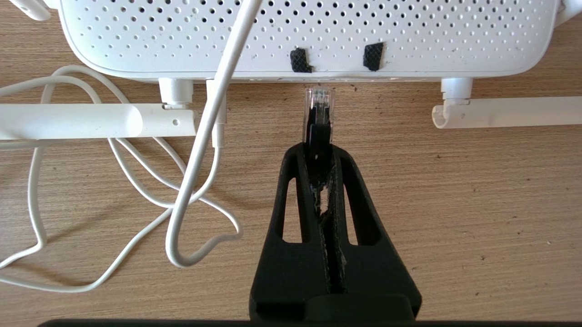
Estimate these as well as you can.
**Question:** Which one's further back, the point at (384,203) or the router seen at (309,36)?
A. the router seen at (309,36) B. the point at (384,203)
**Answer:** B

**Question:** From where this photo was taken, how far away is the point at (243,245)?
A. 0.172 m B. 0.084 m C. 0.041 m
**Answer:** A

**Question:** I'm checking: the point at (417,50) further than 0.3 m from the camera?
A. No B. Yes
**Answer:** A

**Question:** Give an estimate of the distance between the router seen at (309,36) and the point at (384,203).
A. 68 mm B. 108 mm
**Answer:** B

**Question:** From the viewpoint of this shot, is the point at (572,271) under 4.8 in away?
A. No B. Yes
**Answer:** A

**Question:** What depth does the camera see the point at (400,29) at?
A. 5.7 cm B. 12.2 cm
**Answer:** B

